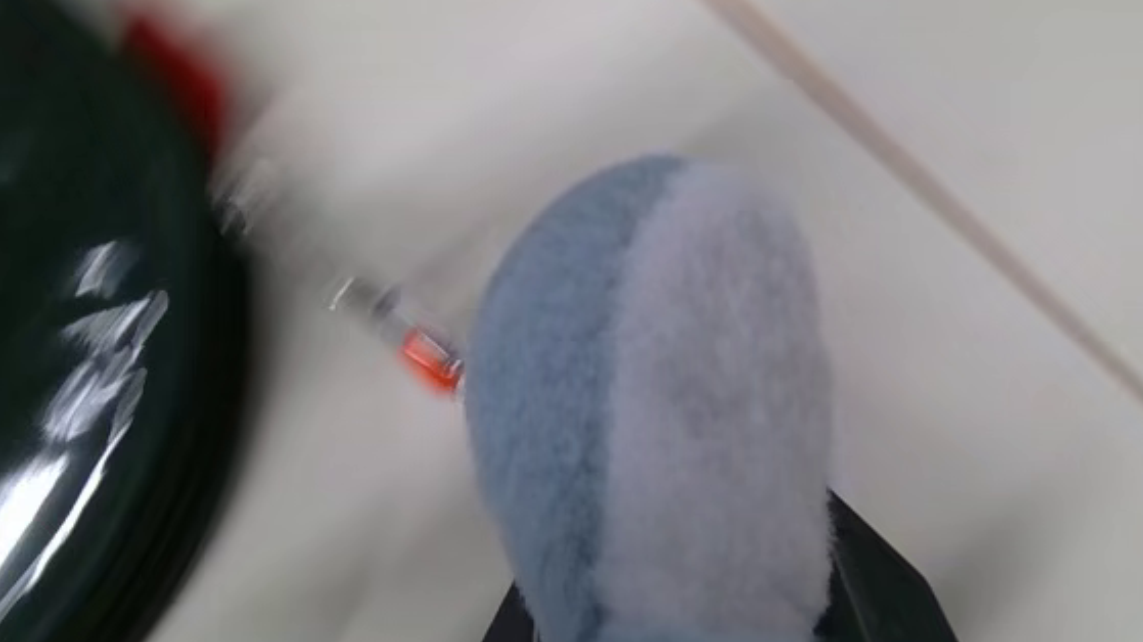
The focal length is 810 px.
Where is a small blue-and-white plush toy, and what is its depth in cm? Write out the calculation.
Pixel: (649, 403)
Opposite edges: (505, 543), (825, 483)
Span in pixels = √((825 - 505)² + (543 - 483)²) = 326 px
True span ≈ 2.7 cm
Depth = focal length · true span / span in pixels = 810 · 2.7 / 326 = 6.7 cm
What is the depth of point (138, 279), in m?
0.11
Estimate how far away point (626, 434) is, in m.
0.06
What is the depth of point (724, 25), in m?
0.16
